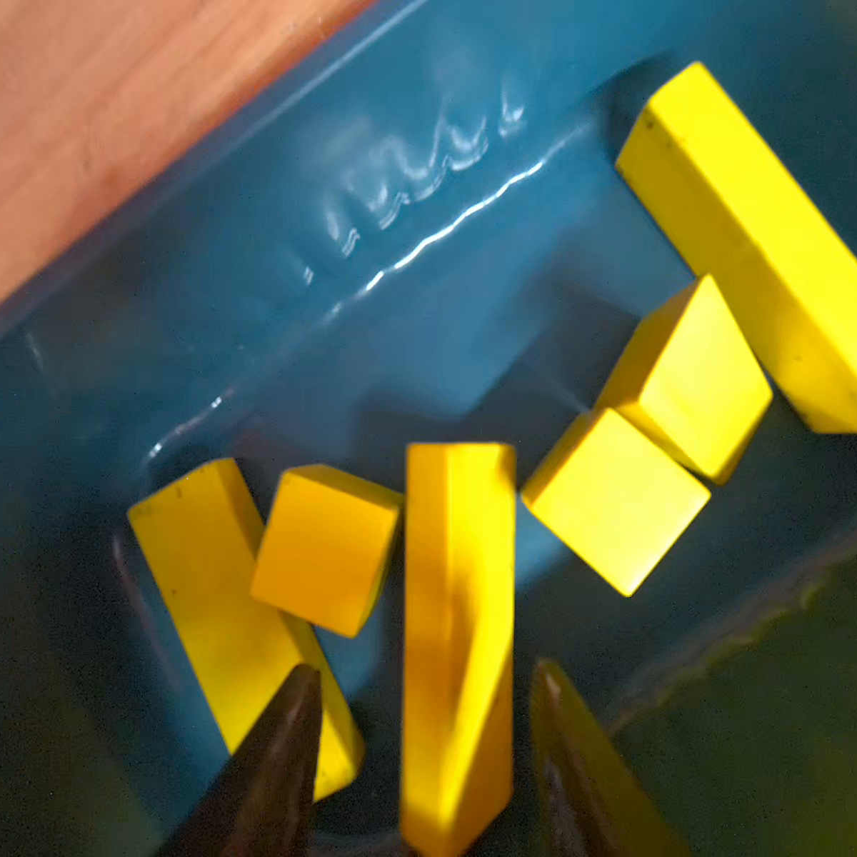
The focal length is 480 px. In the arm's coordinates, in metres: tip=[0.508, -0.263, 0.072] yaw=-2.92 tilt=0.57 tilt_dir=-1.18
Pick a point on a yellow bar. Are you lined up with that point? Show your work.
Yellow bar: at (459, 477)
Where the gripper would land: (429, 656)
Offset right in the image ≈ 0.008 m
Offset up in the image ≈ 0.039 m
Image right, in the arm's axes = (cos(yaw), sin(yaw)) = (cos(-2.92), sin(-2.92)) = (-0.976, -0.220)
Image up, in the arm's axes = (-sin(yaw), cos(yaw)) = (0.220, -0.976)
Move = offset right × image right + offset up × image up = 0.008 × (-0.976, -0.220) + 0.039 × (0.220, -0.976) = (0.001, -0.040) m
Target = tip + move = (0.508, -0.263) + (0.001, -0.040) = (0.509, -0.303) m
Distance to move = √(0.001² + (-0.040)²) = 0.040 m
Lined up (within 0.02 m)? 0.040 ≥ 0.02, so no
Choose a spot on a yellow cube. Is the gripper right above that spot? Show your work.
Yellow cube: at (611, 495)
Where the gripper would land: (429, 656)
Offset right in the image ≈ 0.043 m
Offset up in the image ≈ 0.034 m
Image right, in the arm's axes = (cos(yaw), sin(yaw)) = (cos(-2.92), sin(-2.92)) = (-0.976, -0.220)
Image up, in the arm's axes = (-sin(yaw), cos(yaw)) = (0.220, -0.976)
Move = offset right × image right + offset up × image up = 0.043 × (-0.976, -0.220) + 0.034 × (0.220, -0.976) = (-0.034, -0.043) m
Target = tip + move = (0.508, -0.263) + (-0.034, -0.043) = (0.474, -0.306) m
Distance to move = √((-0.034)² + (-0.043)²) = 0.055 m
Lined up (within 0.02 m)? 0.055 ≥ 0.02, so no
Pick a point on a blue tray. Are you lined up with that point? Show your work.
Blue tray: at (393, 269)
Where the gripper would land: (429, 656)
Offset right in the image ≈ -0.013 m
Offset up in the image ≈ 0.097 m
Image right, in the arm's axes = (cos(yaw), sin(yaw)) = (cos(-2.92), sin(-2.92)) = (-0.976, -0.220)
Image up, in the arm's axes = (-sin(yaw), cos(yaw)) = (0.220, -0.976)
Move = offset right × image right + offset up × image up = -0.013 × (-0.976, -0.220) + 0.097 × (0.220, -0.976) = (0.034, -0.092) m
Target = tip + move = (0.508, -0.263) + (0.034, -0.092) = (0.542, -0.355) m
Distance to move = √(0.034² + (-0.092)²) = 0.098 m
Lined up (within 0.02 m)? 0.098 ≥ 0.02, so no
